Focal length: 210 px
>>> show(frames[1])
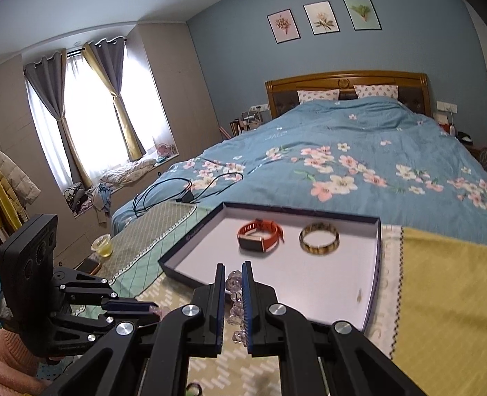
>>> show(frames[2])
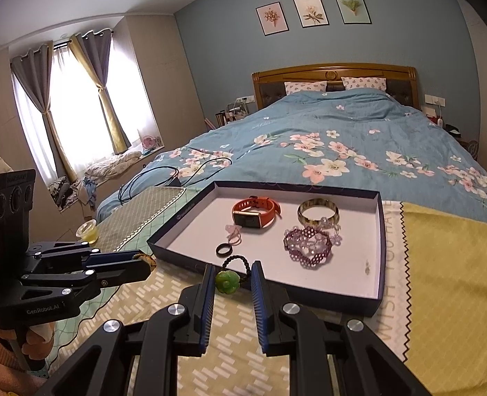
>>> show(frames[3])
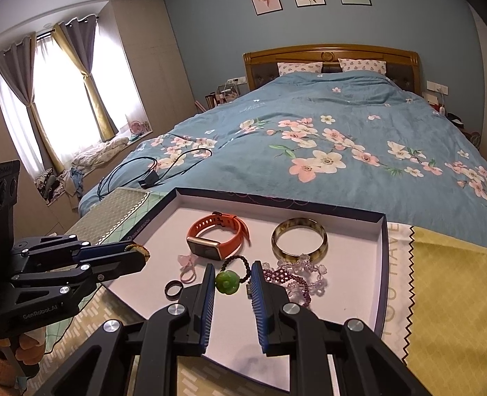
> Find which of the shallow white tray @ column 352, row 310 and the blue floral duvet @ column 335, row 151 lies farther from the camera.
blue floral duvet
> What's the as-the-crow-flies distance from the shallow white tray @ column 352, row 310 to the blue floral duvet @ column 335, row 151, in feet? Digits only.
1.5
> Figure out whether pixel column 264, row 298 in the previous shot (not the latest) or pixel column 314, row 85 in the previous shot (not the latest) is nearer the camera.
pixel column 264, row 298 in the previous shot (not the latest)
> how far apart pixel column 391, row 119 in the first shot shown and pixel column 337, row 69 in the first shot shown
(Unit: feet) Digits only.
3.1
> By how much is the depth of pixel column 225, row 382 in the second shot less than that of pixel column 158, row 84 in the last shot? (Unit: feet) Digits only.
6.9
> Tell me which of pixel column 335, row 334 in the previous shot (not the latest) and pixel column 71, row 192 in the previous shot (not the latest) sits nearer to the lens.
pixel column 335, row 334 in the previous shot (not the latest)
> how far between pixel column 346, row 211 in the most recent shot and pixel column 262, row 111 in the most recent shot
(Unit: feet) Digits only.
2.6
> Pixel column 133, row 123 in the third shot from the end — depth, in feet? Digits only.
7.7
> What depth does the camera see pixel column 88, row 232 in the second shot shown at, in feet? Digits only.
1.2
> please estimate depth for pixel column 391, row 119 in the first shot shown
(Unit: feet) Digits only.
4.1
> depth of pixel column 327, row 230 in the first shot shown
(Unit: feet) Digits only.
1.1
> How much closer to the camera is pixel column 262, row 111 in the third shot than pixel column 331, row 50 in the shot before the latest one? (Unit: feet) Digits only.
2.5
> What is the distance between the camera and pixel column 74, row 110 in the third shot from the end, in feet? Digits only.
5.7
